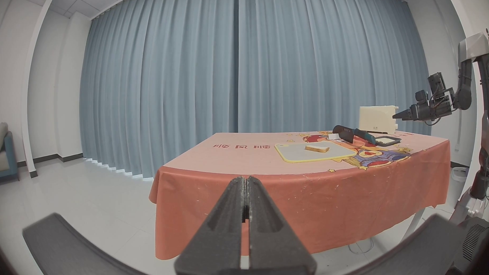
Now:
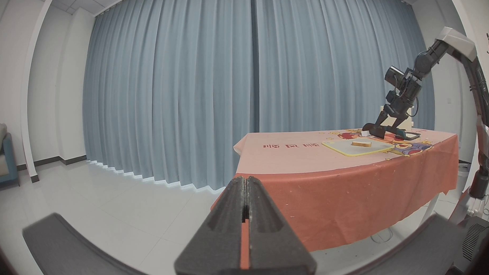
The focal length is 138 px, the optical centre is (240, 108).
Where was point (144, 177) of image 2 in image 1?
[133, 174]
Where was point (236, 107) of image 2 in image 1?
[216, 107]
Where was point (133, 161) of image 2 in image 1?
[124, 159]
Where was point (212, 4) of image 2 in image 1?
[197, 6]
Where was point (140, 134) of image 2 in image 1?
[130, 133]
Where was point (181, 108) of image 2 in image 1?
[166, 108]
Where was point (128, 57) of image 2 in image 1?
[120, 59]
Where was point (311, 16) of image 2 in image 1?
[295, 14]
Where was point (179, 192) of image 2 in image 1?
hidden
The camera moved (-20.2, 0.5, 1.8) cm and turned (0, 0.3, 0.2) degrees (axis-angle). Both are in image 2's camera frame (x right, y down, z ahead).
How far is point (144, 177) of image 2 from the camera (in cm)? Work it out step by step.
In image 1: (133, 174)
Lens distortion: too large to triangulate
Depth by eye ≈ 138.0 cm
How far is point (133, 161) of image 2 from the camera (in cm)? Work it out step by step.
In image 1: (124, 159)
Lens distortion: too large to triangulate
Depth by eye ≈ 140.0 cm
